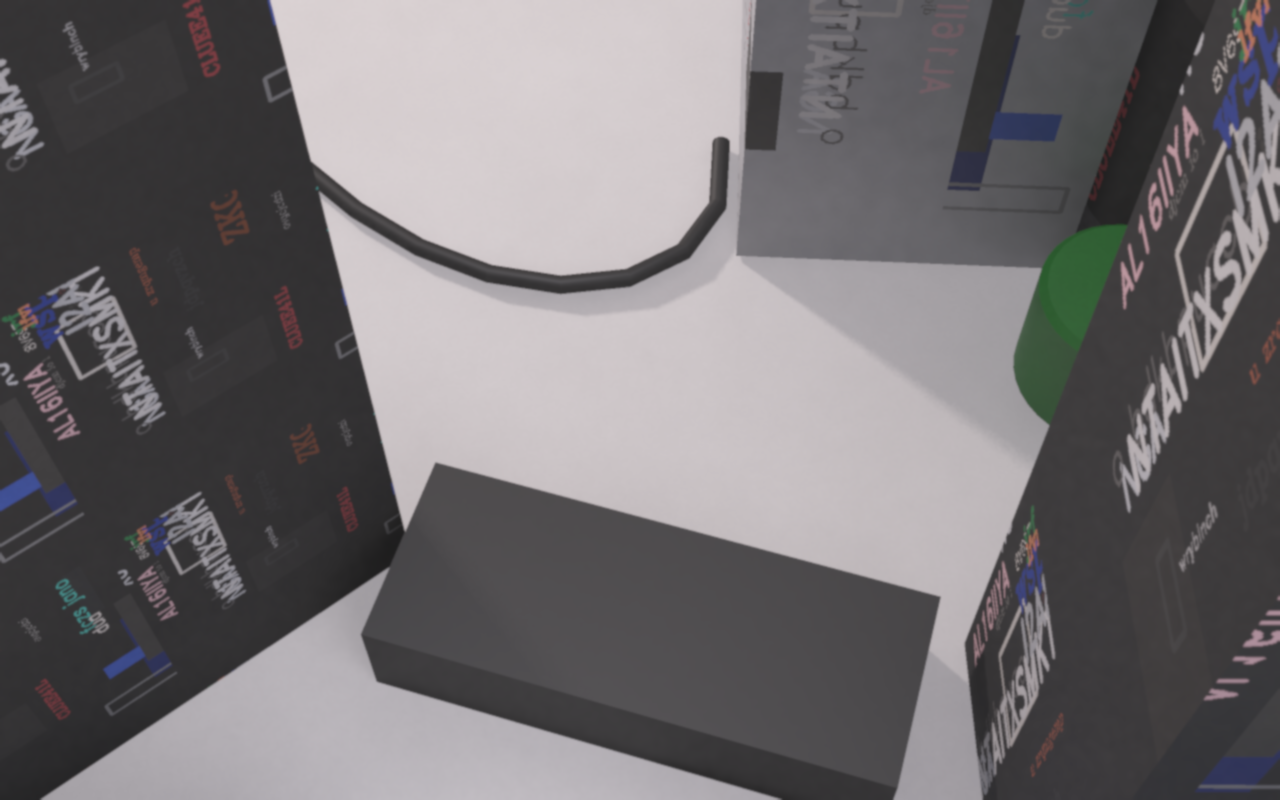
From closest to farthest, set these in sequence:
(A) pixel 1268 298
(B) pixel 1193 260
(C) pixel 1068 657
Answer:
1. (A) pixel 1268 298
2. (B) pixel 1193 260
3. (C) pixel 1068 657

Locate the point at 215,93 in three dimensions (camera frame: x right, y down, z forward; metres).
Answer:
(-0.049, -0.035, 0.190)

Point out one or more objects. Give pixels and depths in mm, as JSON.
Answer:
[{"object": "block", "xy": [652, 640], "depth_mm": 268}]

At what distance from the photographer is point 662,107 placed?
35.8 centimetres

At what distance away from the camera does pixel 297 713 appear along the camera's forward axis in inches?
11.08

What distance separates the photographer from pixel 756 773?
0.267m

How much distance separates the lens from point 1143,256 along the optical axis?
0.606 ft

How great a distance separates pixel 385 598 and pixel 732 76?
0.153 metres

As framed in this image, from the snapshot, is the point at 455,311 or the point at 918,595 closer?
the point at 918,595

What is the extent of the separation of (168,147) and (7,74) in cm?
2.4

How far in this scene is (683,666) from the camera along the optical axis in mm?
265

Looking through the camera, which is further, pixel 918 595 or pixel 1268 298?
pixel 918 595

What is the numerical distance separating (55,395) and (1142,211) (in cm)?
13.4

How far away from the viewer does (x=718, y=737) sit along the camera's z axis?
0.259 meters

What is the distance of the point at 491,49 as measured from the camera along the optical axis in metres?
0.368

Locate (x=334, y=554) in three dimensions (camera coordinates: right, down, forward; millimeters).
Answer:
(-52, 26, 280)

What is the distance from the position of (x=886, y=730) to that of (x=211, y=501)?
111mm

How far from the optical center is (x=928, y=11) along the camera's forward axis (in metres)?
0.276
